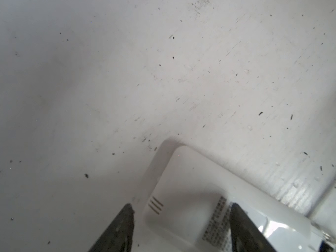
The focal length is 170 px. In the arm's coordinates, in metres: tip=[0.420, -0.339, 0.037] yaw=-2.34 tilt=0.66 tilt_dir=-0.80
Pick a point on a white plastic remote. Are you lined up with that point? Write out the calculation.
White plastic remote: at (188, 184)
Spot straight below the gripper: (178, 209)
Offset right in the image ≈ 0.006 m
Offset up in the image ≈ 0.013 m
Image right, in the arm's axes = (cos(yaw), sin(yaw)) = (cos(-2.34), sin(-2.34)) = (-0.696, -0.718)
Image up, in the arm's axes = (-sin(yaw), cos(yaw)) = (0.718, -0.696)
Move = offset right · image right + offset up · image up = 0.006 · (-0.696, -0.718) + 0.013 · (0.718, -0.696) = (0.005, -0.013) m
Target = tip + move = (0.420, -0.339) + (0.005, -0.013) = (0.425, -0.352) m
Distance to move = √(0.005² + (-0.013)²) = 0.014 m
Lined up (within 0.02 m)? 0.014 < 0.02, so yes
